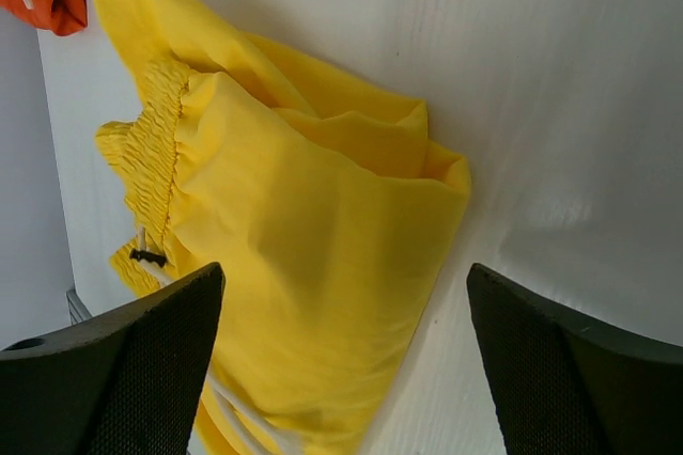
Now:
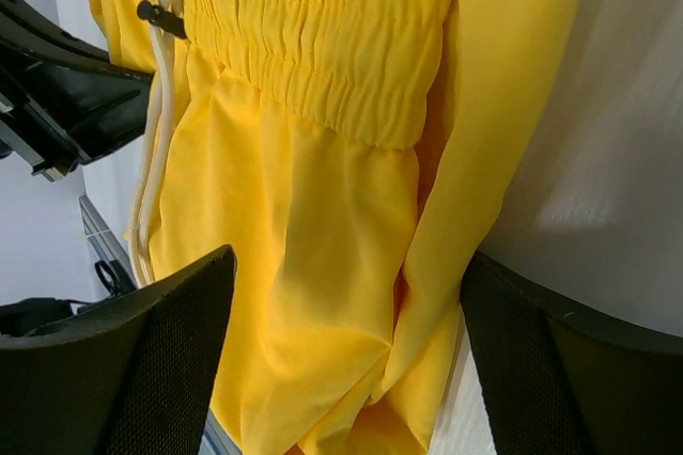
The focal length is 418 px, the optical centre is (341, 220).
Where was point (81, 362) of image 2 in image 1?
on the gripper
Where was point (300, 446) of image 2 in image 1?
out of view
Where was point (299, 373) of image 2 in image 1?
out of view
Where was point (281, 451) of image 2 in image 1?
out of view
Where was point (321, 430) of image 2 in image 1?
out of view
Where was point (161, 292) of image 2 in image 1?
on the gripper
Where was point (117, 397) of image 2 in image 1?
on the gripper
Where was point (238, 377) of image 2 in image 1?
out of view
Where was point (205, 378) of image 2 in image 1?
on the gripper
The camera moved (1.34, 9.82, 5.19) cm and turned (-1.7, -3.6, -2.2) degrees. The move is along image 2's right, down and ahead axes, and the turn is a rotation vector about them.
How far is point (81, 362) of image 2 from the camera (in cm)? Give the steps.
In image 1: it moves with the camera, so can't triangulate
Depth: about 7.0 cm
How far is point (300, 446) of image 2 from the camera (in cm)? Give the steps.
In image 1: out of view, so can't triangulate
Depth: about 17.7 cm
